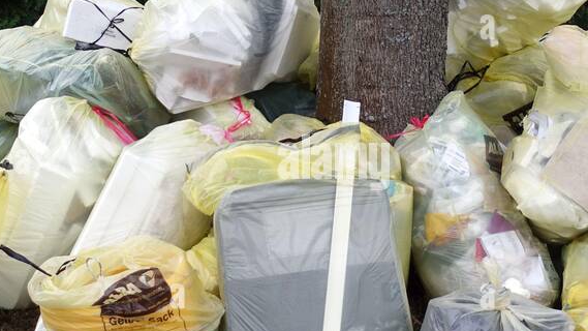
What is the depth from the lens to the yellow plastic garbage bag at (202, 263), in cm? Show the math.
Edge pixels: (211, 232), (220, 297)
Actual span parallel to the image plane ≈ 21.6 cm
Span in pixels = √((220 − 211)² + (297 − 232)²) = 66 px
Focal length ≈ 1100 px
Distance from the camera = focal length × actual span ÷ span in pixels = 1100 × 21.6 ÷ 66 = 360.0 cm
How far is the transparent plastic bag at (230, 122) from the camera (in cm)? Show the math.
Edge pixels: (180, 118), (258, 109)
Actual span parallel to the image plane ≈ 30.6 cm
Span in pixels = √((258 − 180)² + (118 − 109)²) = 79 px
Distance from the camera = focal length × actual span ÷ span in pixels = 1100 × 30.6 ÷ 79 = 426.1 cm
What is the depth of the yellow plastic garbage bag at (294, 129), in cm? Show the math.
Edge pixels: (269, 127), (325, 127)
Actual span parallel to the image plane ≈ 20.4 cm
Span in pixels = 325 − 269 = 56 px
Distance from the camera = focal length × actual span ÷ span in pixels = 1100 × 20.4 ÷ 56 = 400.7 cm
